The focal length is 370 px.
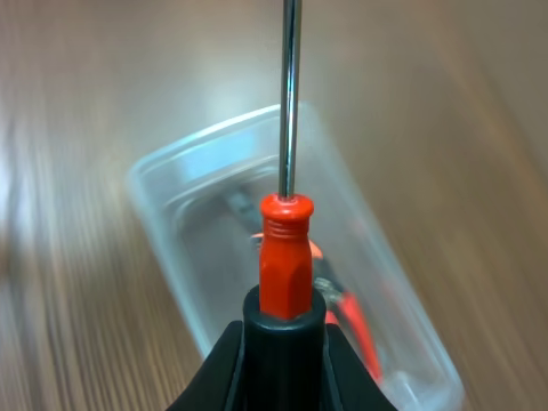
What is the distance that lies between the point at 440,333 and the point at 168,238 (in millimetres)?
332

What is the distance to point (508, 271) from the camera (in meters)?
0.454

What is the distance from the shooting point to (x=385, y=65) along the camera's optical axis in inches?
20.86

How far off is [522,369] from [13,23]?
0.764 metres

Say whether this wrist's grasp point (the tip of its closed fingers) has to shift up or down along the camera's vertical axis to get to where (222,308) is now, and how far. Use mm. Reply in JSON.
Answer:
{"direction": "down", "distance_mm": 78}

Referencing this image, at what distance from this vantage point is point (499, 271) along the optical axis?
453 mm

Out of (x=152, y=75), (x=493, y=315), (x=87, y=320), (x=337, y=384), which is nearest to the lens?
(x=337, y=384)

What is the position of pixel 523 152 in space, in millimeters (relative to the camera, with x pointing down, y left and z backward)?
(-74, -349, -505)

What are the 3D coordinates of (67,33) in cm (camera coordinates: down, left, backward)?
(-22.7, 27.2, -49.0)

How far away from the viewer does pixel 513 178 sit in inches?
19.46

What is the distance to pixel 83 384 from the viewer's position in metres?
0.373

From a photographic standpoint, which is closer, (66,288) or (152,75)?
(66,288)

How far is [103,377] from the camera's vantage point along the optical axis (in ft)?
1.236

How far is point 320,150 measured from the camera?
1.565 feet

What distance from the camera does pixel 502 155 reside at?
504 millimetres

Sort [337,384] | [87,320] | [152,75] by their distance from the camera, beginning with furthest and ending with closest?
1. [152,75]
2. [87,320]
3. [337,384]

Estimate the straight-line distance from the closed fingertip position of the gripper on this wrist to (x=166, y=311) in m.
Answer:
0.337

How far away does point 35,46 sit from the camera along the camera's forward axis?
48.0 centimetres

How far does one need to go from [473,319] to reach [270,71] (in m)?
0.406

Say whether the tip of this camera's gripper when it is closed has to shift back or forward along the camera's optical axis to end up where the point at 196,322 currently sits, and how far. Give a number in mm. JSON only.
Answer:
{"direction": "forward", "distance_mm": 305}

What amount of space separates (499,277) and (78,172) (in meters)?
0.524

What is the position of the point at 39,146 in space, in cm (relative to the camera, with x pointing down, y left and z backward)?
(-7.0, 27.7, -44.1)

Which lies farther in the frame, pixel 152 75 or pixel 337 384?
pixel 152 75

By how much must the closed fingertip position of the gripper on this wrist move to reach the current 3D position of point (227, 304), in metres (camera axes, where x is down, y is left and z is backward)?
(0.074, 0.053, -0.314)

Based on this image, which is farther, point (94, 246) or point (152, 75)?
point (152, 75)

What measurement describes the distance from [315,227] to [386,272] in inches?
3.91

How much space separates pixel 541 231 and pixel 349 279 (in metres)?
0.273
